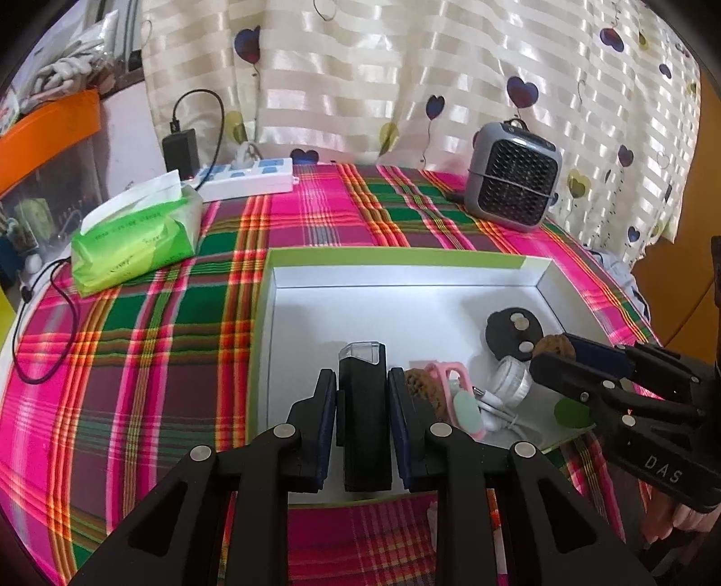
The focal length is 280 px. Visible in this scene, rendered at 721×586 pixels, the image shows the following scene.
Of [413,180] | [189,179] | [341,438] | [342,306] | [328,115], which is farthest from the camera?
[413,180]

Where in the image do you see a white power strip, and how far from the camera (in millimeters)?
(247, 178), 292 millimeters

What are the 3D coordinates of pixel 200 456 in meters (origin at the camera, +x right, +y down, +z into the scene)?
(-0.046, 0.043, 0.062)

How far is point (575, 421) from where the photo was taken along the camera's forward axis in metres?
0.114

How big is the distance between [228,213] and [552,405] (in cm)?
34.7

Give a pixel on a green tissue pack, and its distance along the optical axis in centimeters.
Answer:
[134,239], 17.5 centimeters

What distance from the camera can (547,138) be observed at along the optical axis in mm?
373

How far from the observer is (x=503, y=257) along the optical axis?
20.0cm

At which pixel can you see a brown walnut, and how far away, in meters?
(553, 346), 0.130 meters

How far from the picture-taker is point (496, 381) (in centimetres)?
13.9

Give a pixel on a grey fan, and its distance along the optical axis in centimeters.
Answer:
[513, 180], 27.5 centimeters

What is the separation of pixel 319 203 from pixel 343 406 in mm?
255

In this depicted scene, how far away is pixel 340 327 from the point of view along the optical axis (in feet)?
0.579

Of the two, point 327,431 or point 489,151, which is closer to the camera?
point 327,431

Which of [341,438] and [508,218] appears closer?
[341,438]

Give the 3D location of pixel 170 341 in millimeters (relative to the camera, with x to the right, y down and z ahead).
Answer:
(-126, 23, 152)

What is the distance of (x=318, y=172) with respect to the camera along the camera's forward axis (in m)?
0.378

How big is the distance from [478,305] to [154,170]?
20.13 inches

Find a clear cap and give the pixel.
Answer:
(362, 351)

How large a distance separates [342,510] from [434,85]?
0.489 m

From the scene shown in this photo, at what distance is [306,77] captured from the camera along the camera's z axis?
11.04 inches

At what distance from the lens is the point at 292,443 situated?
0.073 meters
